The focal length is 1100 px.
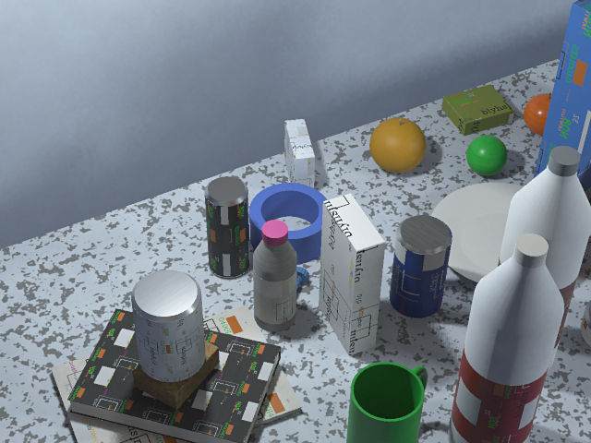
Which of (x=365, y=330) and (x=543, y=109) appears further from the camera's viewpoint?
(x=543, y=109)

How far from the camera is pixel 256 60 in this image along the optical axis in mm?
1818

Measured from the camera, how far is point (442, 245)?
4.205 ft

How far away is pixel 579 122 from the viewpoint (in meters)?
1.39

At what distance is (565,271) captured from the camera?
1171 mm

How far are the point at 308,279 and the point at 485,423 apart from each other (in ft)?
1.13

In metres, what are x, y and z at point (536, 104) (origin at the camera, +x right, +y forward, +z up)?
(0.348, 1.586, 0.169)

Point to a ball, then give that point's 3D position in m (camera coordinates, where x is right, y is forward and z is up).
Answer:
(487, 155), at (0.264, 1.512, 0.091)

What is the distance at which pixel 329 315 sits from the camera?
1.34 meters

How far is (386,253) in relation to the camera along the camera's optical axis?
1.44 metres

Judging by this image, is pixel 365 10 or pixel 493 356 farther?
pixel 365 10

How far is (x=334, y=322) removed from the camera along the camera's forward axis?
1.33m

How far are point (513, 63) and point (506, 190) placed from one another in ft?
2.34

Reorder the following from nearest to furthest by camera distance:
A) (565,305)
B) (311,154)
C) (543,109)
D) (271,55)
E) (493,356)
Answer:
(493,356) < (565,305) < (311,154) < (543,109) < (271,55)

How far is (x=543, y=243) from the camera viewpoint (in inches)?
40.14

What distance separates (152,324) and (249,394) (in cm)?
16.2

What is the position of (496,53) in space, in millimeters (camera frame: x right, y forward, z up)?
(386, 2107, 322)

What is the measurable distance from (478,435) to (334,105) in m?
0.93
